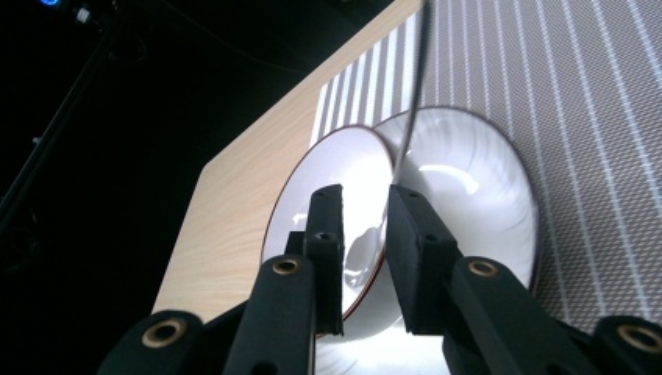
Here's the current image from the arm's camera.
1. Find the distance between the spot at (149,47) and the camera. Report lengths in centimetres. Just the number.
137.0
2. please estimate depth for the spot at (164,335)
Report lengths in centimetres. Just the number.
5.5
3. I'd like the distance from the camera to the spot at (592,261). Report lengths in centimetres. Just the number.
14.2
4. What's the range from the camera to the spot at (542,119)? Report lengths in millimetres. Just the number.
184
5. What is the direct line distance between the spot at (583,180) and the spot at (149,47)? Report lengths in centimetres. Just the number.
158.8
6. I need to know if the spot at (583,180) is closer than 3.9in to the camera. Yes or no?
No
